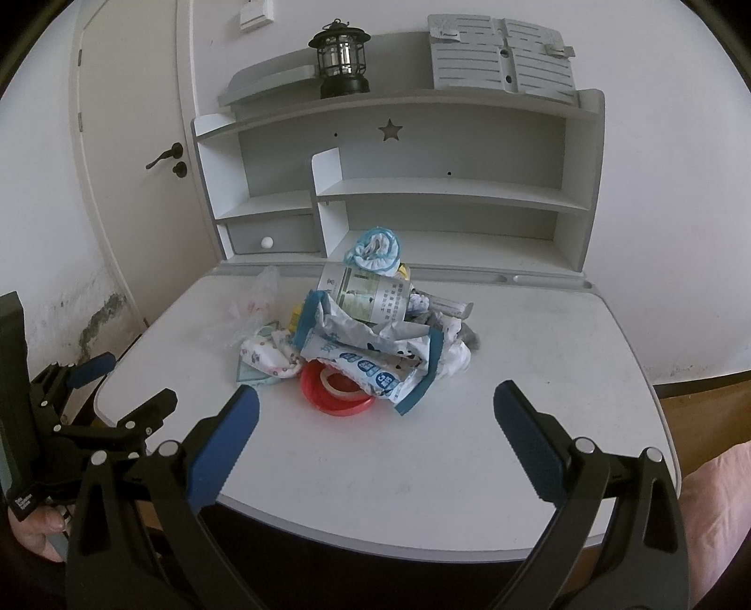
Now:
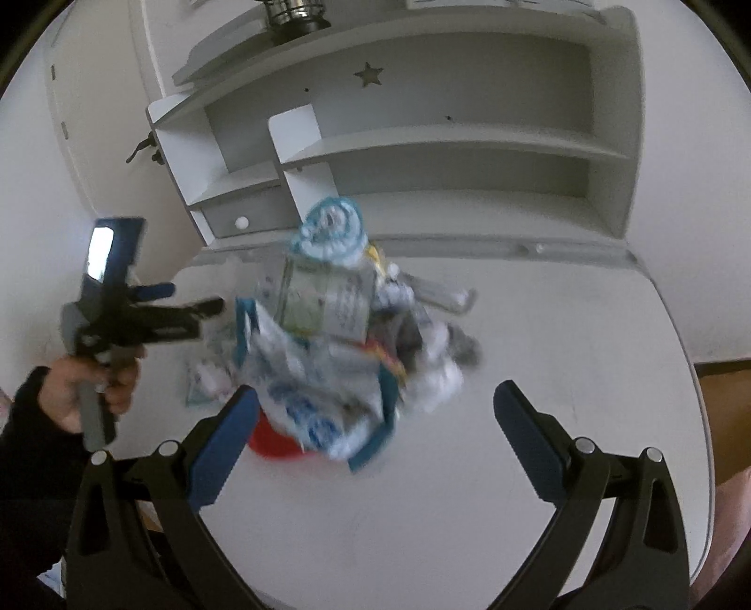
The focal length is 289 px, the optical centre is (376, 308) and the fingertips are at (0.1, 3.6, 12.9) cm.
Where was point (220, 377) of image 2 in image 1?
[276, 357]
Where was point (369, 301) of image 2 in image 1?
[406, 301]
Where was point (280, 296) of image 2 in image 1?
[339, 295]
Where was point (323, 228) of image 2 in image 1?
[372, 249]
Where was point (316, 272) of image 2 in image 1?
[368, 279]
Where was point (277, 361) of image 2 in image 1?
[351, 333]
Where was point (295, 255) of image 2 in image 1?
[351, 266]
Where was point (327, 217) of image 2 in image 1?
[375, 241]
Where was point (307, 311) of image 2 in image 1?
[360, 306]
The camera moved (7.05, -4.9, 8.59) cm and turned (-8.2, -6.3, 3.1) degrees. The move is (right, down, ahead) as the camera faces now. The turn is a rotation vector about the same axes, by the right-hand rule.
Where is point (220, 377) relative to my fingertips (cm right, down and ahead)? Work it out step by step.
Same point in image 1: (276, 357)
Lens distortion: too large to triangulate
Estimated depth ~ 23.0 cm
Right of the camera ~ -14.2 cm
Down from the camera ~ 6.4 cm
Offset = (right, down, depth) - fingertips = (-14.2, 6.4, 23.0) - (0.1, 3.6, 12.9) = (-14.3, 2.8, 10.1) cm
Between the fingers? no
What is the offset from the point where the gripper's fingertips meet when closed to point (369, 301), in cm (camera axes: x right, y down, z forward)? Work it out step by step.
Same point in image 1: (406, 301)
Lens distortion: small
Corrected for the turn = (406, 301) rotated by (8.2, 6.3, -3.1) degrees = (438, 256)
Shift in x = 438 - 369 = 69 px
Pixels from centre = 438 - 376 = 62 px
Depth = (focal length * move right - pixels from centre * move ahead) / shift = (289 * 7.05 - 62 * 8.59) / 69 = (2037.45 - 532.58) / 69 = 1504.87 / 69 = 21.8 cm
Right of the camera = (x - centre x) * depth / focal length = (369 - 376) * 21.8 / 289 = -0.5 cm
Down from the camera = (y - centre y) * depth / focal length = (301 - 308) * 21.8 / 289 = -0.5 cm
Offset = (right, down, depth) - fingertips = (-0.5, -0.5, 21.8) - (0.1, 3.6, 12.9) = (-0.6, -4.1, 8.9) cm
Between the fingers? no
